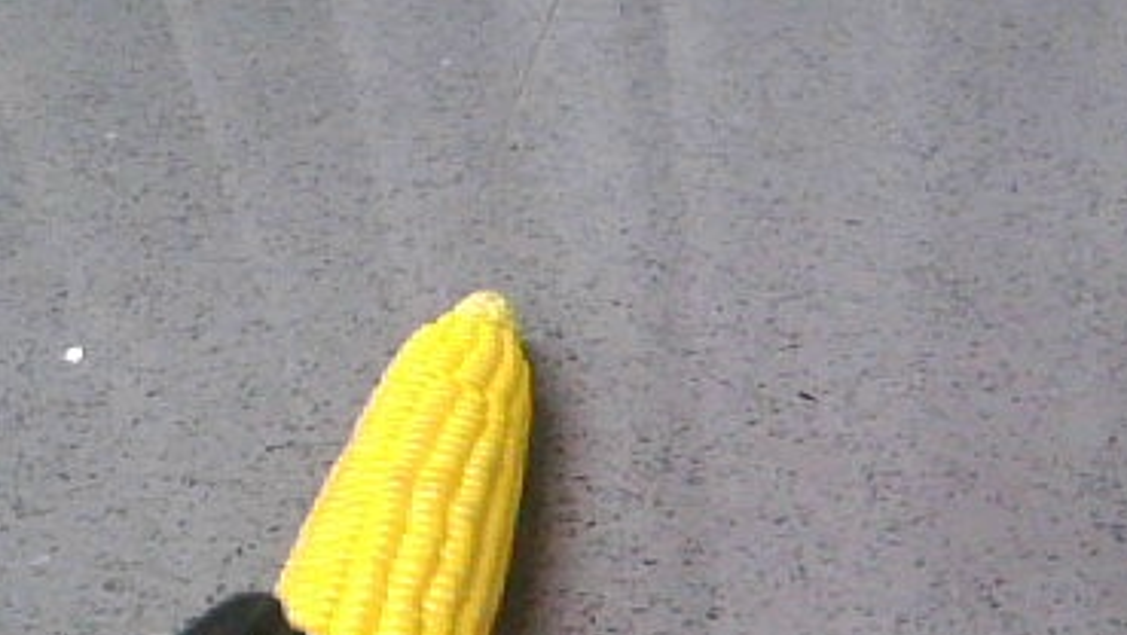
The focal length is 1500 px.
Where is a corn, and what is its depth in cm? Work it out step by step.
Pixel: (419, 566)
Endpoints: (290, 552), (501, 602)
Size in pixels = sqrt((501 - 290)**2 + (602 - 552)**2) = 217 px
Physical size ~ 4.9 cm
Distance from the camera = focal length * physical size / size in pixels = 1500 * 4.9 / 217 = 33.9 cm
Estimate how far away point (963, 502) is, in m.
0.408
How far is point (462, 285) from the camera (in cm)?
50.2
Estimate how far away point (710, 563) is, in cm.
39.3
